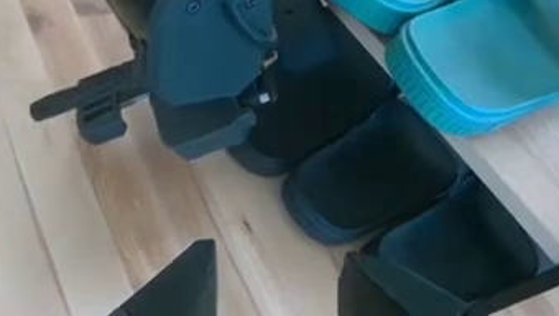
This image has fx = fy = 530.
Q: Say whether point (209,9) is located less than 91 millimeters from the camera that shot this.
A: no
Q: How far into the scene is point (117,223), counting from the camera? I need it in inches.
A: approximately 14.9 inches
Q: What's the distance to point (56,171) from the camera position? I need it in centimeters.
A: approximately 38.1 centimeters
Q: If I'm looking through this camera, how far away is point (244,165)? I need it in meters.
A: approximately 0.425 meters
